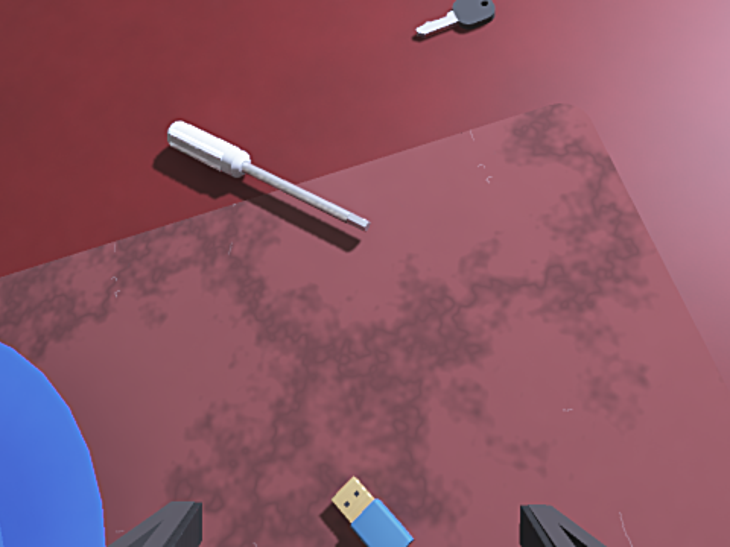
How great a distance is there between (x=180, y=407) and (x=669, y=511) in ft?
0.647

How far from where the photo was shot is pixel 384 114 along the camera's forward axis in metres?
0.296

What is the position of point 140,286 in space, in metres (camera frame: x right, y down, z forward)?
(-0.110, 0.006, 0.284)

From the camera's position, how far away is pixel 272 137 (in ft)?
0.997

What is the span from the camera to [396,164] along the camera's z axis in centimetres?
28.2

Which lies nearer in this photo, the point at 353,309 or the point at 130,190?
the point at 353,309

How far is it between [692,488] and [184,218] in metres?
0.250

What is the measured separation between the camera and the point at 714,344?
0.222 metres

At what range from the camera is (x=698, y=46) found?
0.275 metres

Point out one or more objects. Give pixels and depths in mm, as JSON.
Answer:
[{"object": "plug", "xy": [370, 517], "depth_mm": 214}, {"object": "key", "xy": [463, 17], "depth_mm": 305}, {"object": "screwdriver", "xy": [242, 166], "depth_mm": 287}]

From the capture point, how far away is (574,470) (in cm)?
21.4

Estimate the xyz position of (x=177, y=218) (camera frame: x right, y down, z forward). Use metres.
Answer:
(-0.096, -0.028, 0.296)

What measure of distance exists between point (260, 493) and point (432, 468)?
7.0cm

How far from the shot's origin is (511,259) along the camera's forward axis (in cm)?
25.1

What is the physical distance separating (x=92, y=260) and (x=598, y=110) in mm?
260

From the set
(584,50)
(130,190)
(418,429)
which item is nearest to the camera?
(418,429)

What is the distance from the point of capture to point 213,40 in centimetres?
34.1
